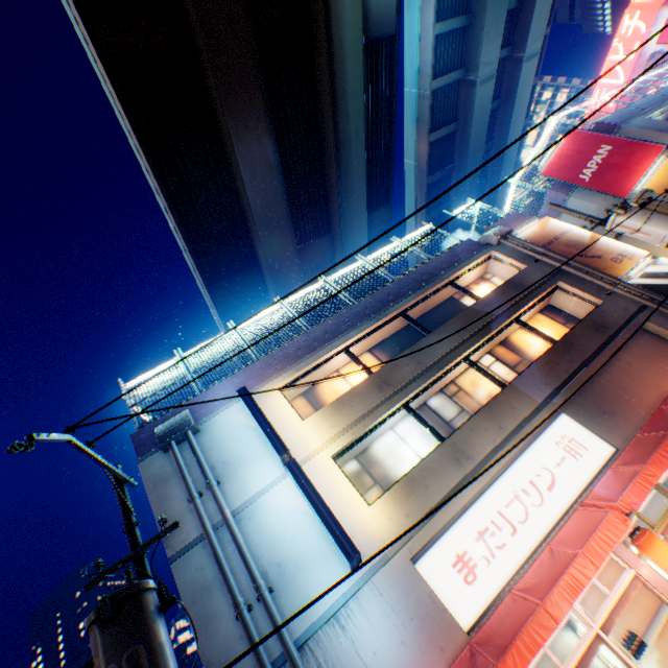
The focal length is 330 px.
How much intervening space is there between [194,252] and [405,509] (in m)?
20.1

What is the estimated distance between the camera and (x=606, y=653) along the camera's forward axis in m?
7.39

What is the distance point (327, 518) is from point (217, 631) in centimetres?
309

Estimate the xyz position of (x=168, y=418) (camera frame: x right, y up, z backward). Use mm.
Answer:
(-5189, -2636, -10477)

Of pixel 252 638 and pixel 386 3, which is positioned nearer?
pixel 252 638

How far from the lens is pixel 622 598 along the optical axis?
6.79 meters

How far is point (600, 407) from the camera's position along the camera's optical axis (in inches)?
383

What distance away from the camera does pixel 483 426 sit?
368 inches

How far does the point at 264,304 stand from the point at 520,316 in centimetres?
1988

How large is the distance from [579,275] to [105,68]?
71.3ft

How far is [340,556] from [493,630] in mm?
3148

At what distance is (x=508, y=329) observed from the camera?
1276cm

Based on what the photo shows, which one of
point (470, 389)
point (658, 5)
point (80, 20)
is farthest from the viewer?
point (658, 5)

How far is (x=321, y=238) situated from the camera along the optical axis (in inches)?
1065

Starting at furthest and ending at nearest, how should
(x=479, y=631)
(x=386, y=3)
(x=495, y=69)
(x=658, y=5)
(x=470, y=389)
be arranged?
(x=658, y=5) → (x=495, y=69) → (x=386, y=3) → (x=470, y=389) → (x=479, y=631)

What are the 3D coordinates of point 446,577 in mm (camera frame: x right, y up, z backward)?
(2451, -5324, -7297)

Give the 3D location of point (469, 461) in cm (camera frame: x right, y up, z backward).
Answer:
(353, -334, -872)

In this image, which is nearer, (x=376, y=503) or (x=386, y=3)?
(x=376, y=503)

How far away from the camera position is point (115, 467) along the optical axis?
20.9ft

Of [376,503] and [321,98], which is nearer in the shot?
[376,503]

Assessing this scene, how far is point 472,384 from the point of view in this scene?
11492 mm

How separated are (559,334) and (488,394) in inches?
165

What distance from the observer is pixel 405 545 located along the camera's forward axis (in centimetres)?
758
